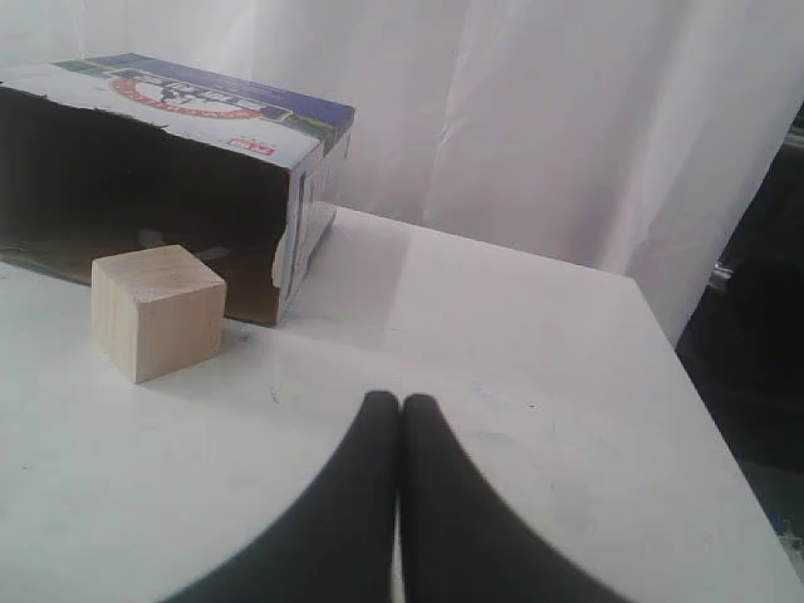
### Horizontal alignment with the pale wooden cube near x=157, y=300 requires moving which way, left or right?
left

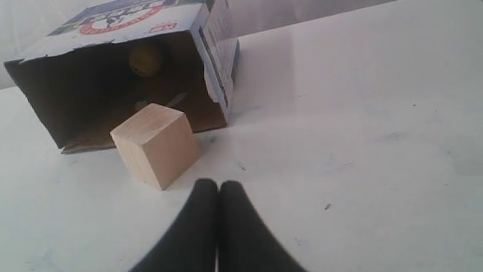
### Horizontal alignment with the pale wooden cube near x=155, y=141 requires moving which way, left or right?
left

